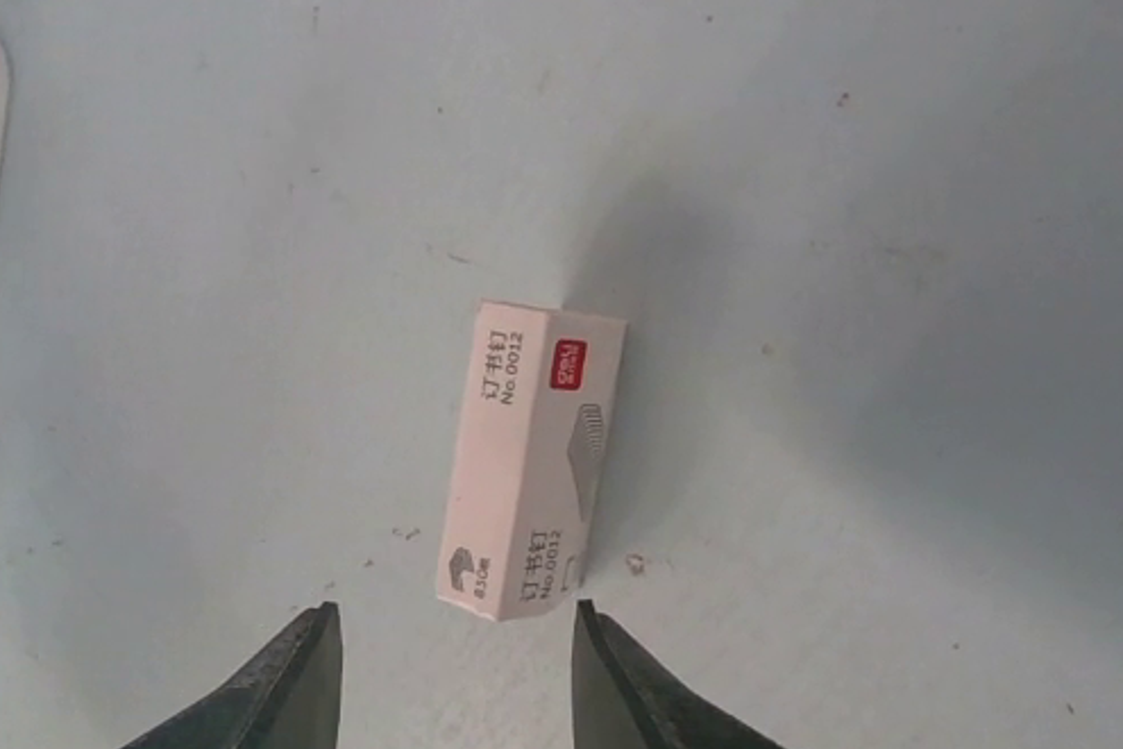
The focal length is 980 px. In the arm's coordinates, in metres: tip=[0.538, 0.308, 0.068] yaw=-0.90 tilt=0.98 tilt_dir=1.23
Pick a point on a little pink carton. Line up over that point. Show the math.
Little pink carton: at (545, 355)
Going straight down, the gripper lands at: (565, 595)
Offset right in the picture ~ 0.002 m
Offset up in the picture ~ 0.042 m
Picture right, in the arm's axes = (cos(yaw), sin(yaw)) = (cos(-0.90), sin(-0.90)) = (0.622, -0.783)
Picture up, in the arm's axes = (-sin(yaw), cos(yaw)) = (0.783, 0.622)
Move = offset right * picture right + offset up * picture up = 0.002 * (0.622, -0.783) + 0.042 * (0.783, 0.622) = (0.034, 0.025) m
Target = tip + move = (0.538, 0.308) + (0.034, 0.025) = (0.572, 0.333) m
Distance to move = sqrt(0.034**2 + 0.025**2) = 0.042 m
Lined up before the move (within 0.02 m)? 0.042 >= 0.02, so no
